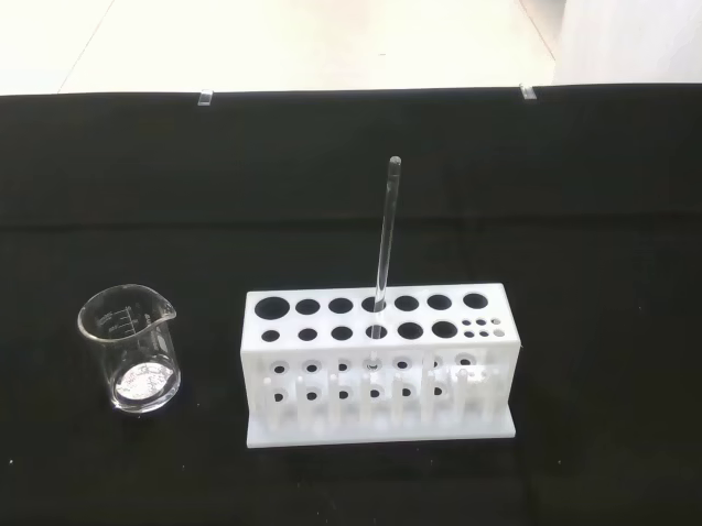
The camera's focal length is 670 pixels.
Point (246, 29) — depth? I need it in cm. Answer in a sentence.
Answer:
The distance from the camera to point (246, 29) is 303.5 cm.
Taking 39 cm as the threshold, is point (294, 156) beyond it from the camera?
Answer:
Yes.
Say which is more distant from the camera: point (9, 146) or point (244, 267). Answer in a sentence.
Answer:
Measured from the camera, the farther of point (9, 146) and point (244, 267) is point (9, 146).
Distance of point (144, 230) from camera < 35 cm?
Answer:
No.
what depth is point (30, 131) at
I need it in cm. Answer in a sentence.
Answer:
Point (30, 131) appears at a camera distance of 97.2 cm.
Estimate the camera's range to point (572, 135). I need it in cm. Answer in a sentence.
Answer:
Point (572, 135) has a depth from the camera of 96.0 cm.
